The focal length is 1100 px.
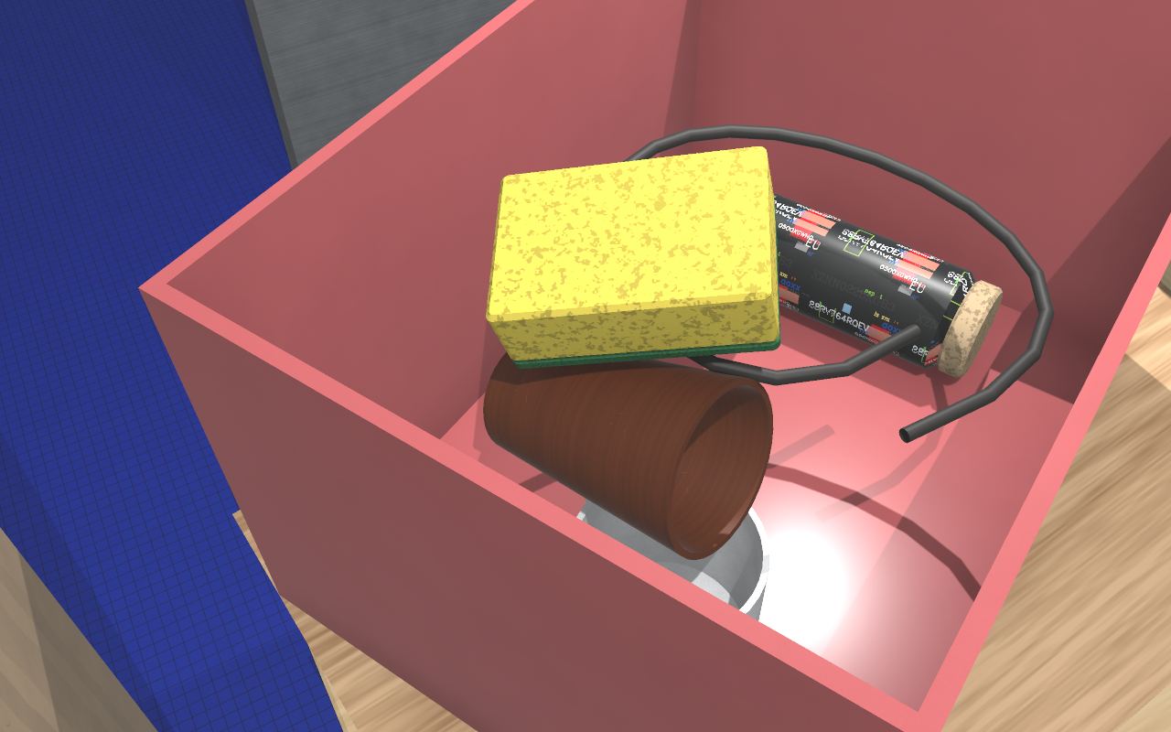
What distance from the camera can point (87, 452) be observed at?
1.63 m

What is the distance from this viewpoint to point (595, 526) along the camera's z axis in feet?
1.66

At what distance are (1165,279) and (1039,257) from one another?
102 millimetres

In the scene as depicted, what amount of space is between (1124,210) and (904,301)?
0.406 ft

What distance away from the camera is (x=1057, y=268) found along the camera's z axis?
0.64 m

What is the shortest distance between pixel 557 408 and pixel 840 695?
19.9 centimetres

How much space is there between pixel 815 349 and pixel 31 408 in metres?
1.43

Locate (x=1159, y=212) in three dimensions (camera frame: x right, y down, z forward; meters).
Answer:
(0.302, -0.081, 0.579)

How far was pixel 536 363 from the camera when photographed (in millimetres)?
450

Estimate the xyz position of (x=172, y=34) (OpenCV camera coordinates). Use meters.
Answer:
(-0.889, -0.713, 2.369)

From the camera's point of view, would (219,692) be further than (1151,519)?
Yes

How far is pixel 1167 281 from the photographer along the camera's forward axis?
679 millimetres

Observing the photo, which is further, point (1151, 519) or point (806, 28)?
point (806, 28)

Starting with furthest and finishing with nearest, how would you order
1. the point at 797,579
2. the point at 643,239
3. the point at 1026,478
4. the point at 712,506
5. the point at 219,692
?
the point at 219,692
the point at 1026,478
the point at 797,579
the point at 712,506
the point at 643,239

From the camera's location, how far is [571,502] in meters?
0.59

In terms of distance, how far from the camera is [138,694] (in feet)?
4.54

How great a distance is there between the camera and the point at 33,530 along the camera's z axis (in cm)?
154.6

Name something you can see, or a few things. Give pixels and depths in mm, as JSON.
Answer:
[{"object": "sponge", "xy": [637, 261], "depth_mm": 417}, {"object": "cup", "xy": [641, 442], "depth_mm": 426}]
